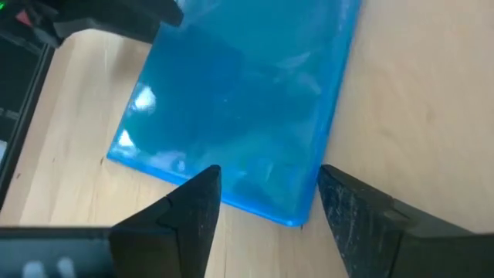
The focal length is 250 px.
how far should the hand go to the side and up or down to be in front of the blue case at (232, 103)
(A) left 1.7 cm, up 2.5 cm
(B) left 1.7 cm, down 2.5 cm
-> A
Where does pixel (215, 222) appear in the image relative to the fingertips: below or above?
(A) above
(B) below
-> B
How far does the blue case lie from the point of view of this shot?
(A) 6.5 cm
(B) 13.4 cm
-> B
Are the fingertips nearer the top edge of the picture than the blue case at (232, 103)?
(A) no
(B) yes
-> A
